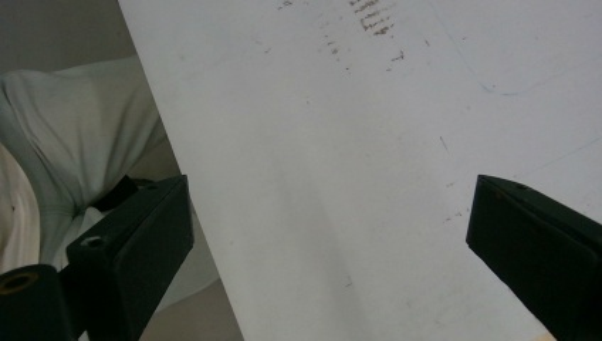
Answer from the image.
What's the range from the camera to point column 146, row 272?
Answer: 7.0 centimetres
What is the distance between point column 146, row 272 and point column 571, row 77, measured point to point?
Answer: 39.8 centimetres
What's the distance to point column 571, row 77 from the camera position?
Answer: 30.3 centimetres
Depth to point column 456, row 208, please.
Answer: 27.6 centimetres
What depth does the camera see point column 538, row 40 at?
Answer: 31.1 centimetres
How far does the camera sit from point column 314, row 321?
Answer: 25.7 centimetres
